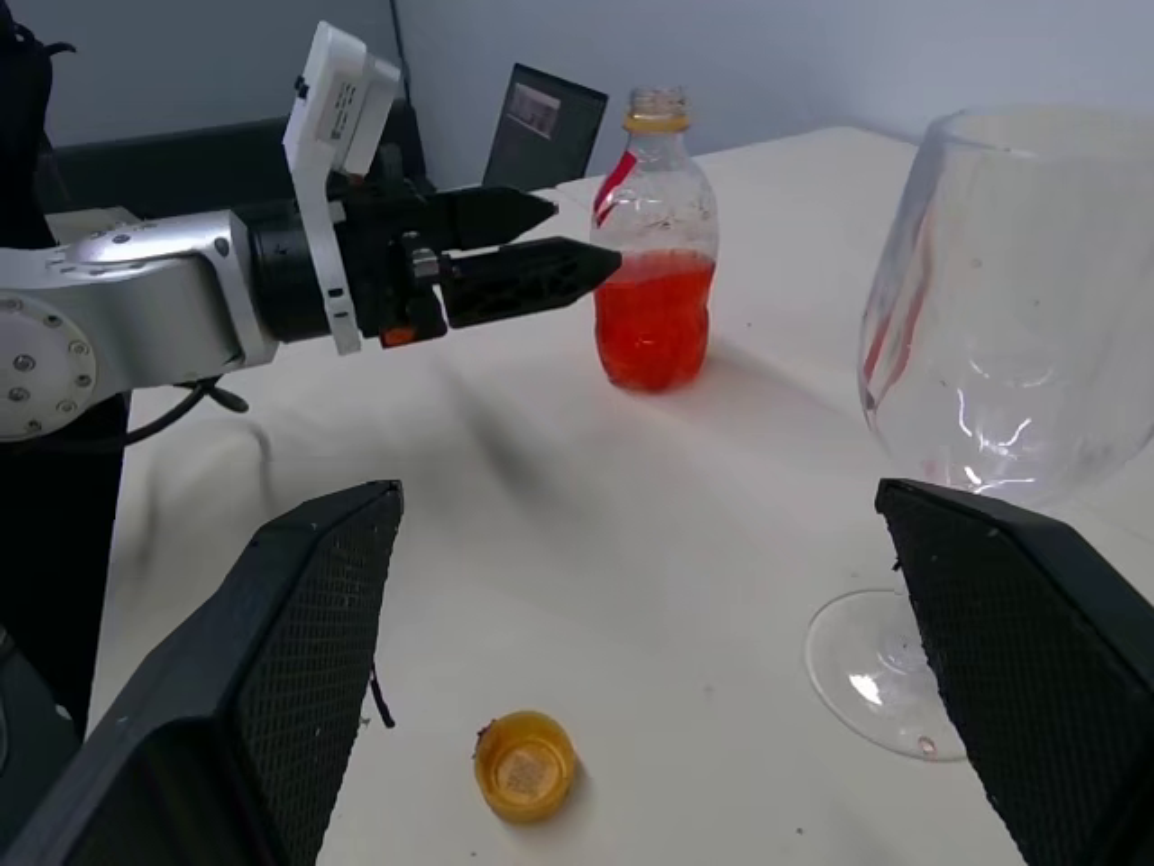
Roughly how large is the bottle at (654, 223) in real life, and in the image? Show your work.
True size: about 15.1 cm
Edge pixels: (654, 89), (654, 390)
Size in the image = 390 - 89 = 301 px
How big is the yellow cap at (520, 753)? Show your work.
True size: about 3.1 cm
Edge pixels: (506, 717), (546, 818)
Size in the image = sqrt((546 - 506)^2 + (818 - 717)^2) = 109 px
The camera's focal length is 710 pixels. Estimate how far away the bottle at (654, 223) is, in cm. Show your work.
Depth = focal length * true size / size in the image = 710 * 15.1 / 301 = 35.6 cm
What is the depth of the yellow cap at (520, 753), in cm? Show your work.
Depth = focal length * true size / size in the image = 710 * 3.1 / 109 = 20.2 cm
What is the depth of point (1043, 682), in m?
0.069
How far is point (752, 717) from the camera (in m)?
0.232
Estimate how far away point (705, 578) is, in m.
0.281
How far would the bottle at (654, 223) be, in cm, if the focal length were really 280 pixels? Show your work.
Depth = focal length * true size / size in the image = 280 * 15.1 / 301 = 14.0 cm
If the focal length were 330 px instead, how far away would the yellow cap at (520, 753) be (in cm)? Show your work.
Depth = focal length * true size / size in the image = 330 * 3.1 / 109 = 9.4 cm
